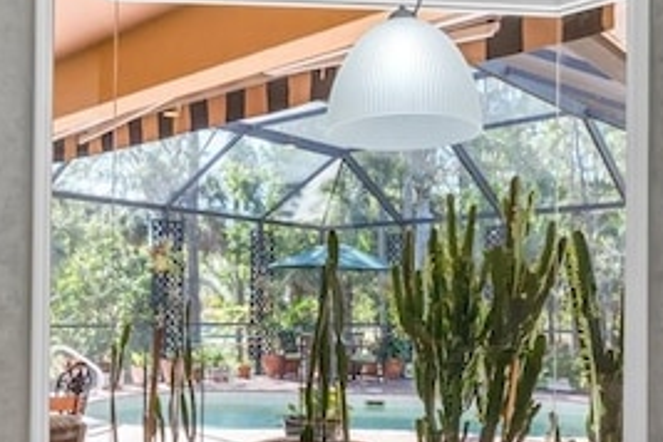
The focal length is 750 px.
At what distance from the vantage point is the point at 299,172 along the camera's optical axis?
10.2 ft

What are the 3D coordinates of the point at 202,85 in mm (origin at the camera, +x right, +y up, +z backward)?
(-516, 523, -3045)

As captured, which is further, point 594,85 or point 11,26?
point 594,85

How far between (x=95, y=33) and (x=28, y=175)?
67cm

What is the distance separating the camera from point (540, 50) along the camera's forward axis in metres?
3.13

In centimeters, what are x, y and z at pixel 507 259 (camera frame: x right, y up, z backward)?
(69, -16, -299)

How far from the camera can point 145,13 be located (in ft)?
9.75

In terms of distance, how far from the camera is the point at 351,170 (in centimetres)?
314

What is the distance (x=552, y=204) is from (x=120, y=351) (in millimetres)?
1791

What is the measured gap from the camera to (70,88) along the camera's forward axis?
2794 mm

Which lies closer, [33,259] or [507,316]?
[33,259]

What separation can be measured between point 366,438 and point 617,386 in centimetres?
99

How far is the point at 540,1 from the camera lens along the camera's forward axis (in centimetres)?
303

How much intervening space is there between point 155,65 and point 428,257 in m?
1.32

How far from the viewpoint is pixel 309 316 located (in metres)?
3.03

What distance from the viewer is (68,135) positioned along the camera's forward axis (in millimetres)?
2762

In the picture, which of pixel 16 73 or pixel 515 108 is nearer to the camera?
pixel 16 73

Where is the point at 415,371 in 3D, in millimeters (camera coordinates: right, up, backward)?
(340, -618, -3016)

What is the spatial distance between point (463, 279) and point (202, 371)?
1.10m

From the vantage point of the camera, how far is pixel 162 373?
112 inches

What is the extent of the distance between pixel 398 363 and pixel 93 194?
1371mm
